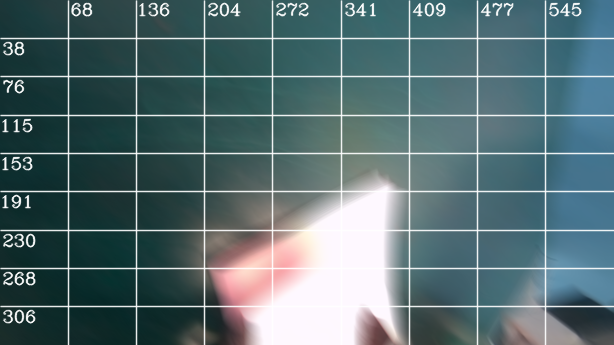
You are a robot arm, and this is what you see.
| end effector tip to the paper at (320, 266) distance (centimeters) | 2.6 |
